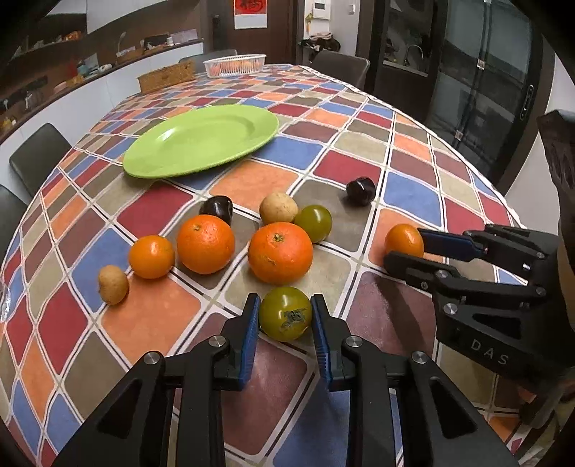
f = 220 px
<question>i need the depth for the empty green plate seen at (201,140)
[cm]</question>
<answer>The camera is 26.3cm from the empty green plate seen at (201,140).</answer>
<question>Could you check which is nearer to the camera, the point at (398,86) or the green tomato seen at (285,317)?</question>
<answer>The green tomato seen at (285,317) is the nearer one.</answer>
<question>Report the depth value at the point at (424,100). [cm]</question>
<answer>About 99.1cm from the camera.</answer>
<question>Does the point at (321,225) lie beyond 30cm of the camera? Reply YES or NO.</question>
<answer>NO</answer>
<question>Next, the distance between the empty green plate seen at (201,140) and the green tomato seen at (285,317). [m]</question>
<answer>That's roughly 0.264m.</answer>
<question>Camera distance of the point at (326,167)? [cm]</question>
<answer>Depth: 22.6cm.</answer>
